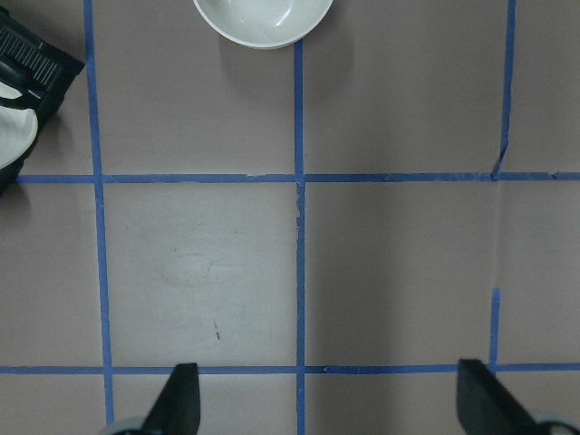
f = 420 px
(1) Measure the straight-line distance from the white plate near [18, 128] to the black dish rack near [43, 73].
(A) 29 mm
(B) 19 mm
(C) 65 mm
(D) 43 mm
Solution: (C)
